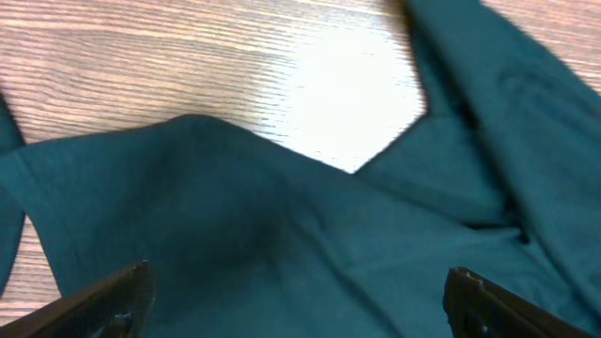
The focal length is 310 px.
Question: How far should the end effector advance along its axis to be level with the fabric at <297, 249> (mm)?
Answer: 126mm

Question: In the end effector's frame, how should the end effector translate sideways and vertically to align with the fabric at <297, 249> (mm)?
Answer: 3mm left, then 97mm down

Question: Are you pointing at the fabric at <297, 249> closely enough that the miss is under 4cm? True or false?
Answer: False

